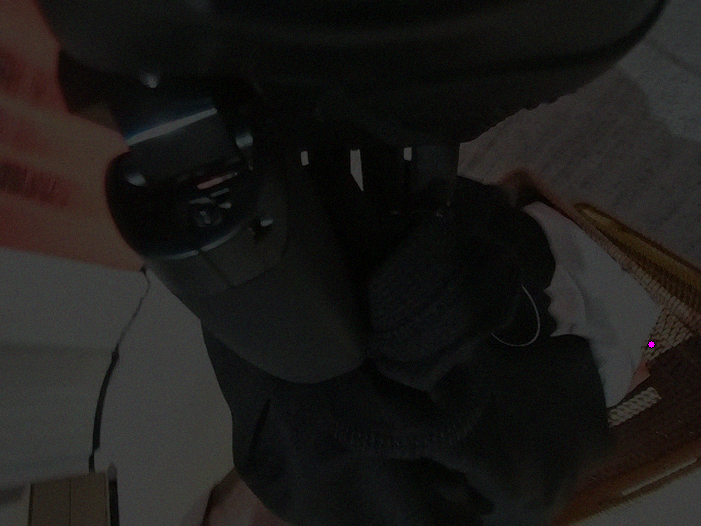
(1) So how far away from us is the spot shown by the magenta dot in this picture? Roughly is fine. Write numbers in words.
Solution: forty-two centimetres
